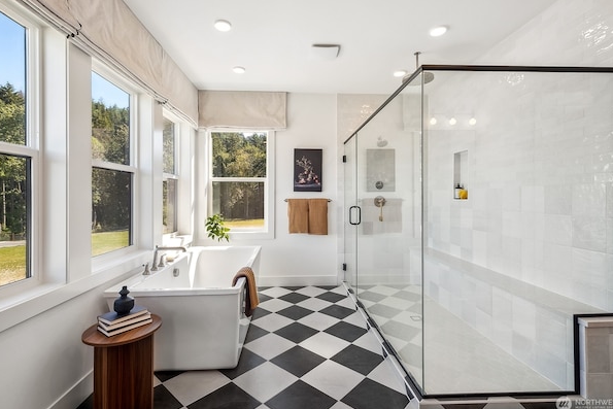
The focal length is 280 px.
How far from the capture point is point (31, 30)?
1.39 meters

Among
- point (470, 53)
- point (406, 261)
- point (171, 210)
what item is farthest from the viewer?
point (171, 210)

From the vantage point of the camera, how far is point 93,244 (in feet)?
6.18

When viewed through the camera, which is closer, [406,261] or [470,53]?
[406,261]

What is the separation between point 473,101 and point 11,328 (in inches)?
133

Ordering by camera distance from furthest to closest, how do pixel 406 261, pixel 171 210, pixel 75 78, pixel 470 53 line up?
pixel 171 210
pixel 470 53
pixel 406 261
pixel 75 78

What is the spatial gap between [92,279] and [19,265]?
346 millimetres

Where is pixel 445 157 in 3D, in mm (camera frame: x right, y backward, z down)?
(1353, -2732, -462)

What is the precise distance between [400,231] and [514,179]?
0.92 meters

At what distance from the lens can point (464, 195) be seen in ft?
8.69

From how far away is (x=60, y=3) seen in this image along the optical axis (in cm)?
133

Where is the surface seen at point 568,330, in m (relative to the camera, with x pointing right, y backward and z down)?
(1.50, -1.62, 0.72)

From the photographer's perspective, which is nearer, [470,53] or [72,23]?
[72,23]

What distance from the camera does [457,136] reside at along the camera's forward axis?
2.76 meters

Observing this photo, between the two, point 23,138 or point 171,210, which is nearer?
point 23,138

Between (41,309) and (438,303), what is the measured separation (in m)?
2.45

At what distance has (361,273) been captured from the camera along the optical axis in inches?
119

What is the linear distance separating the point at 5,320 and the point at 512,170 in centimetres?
308

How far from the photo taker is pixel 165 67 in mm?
2483

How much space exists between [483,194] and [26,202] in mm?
3148

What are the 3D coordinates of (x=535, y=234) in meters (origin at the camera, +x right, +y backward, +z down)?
(1.59, -1.97, 0.21)

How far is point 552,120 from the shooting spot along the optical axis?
6.07ft

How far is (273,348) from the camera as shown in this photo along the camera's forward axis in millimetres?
2118
